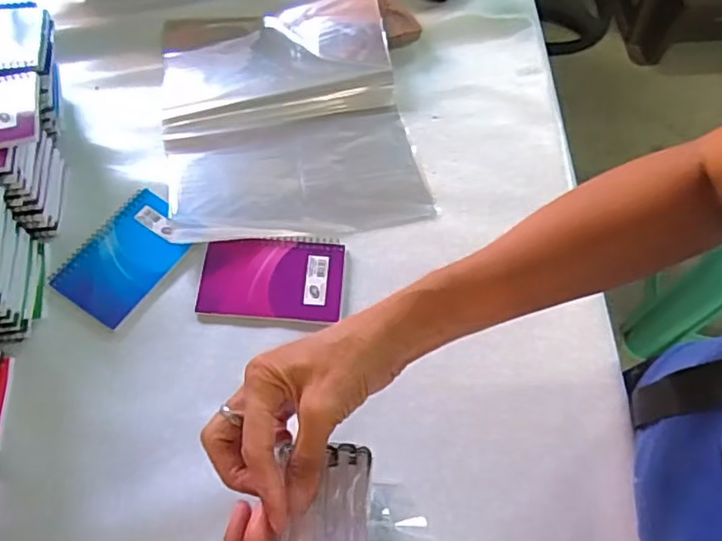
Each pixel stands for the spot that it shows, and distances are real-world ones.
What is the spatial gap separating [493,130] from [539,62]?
11.7cm

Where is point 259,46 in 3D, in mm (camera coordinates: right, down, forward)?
(-120, -262, 699)

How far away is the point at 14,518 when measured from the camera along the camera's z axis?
0.453 metres

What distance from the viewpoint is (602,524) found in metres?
0.481

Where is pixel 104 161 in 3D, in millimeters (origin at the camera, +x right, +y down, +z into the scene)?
(-279, -119, 641)

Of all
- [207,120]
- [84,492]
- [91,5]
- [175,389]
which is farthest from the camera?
[91,5]

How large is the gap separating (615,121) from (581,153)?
0.145m

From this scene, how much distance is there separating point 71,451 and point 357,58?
1.637 ft

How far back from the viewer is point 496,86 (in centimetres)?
70.2

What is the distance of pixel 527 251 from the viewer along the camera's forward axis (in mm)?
375

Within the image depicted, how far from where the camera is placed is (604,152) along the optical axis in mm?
1826

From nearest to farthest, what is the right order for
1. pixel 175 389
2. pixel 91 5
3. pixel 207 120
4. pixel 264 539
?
pixel 264 539 → pixel 175 389 → pixel 207 120 → pixel 91 5

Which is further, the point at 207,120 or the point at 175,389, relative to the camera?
the point at 207,120

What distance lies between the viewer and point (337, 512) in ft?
1.141

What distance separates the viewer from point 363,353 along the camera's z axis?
34.3 cm

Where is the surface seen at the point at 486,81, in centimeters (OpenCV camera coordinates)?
(14.3, -21.9, 70.6)

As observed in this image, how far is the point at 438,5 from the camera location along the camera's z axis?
2.497 ft

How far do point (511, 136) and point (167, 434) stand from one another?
0.463 meters

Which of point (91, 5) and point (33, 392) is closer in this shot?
point (33, 392)

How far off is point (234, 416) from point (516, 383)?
26.7 centimetres

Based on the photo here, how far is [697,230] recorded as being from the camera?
377mm

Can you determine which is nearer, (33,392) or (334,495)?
(334,495)

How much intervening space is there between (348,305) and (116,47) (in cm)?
43.5
